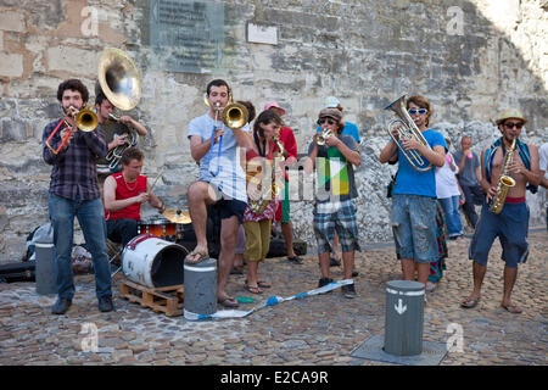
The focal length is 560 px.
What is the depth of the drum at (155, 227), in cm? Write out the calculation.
Endpoints: (137, 223), (178, 231)
Physical size ≈ 40.2 cm
Size in pixels = √((178 − 137)² + (231 − 223)²) = 42 px
Distance from the camera = focal length × physical size / size in pixels = 560 × 40.2 / 42 = 536.0 cm
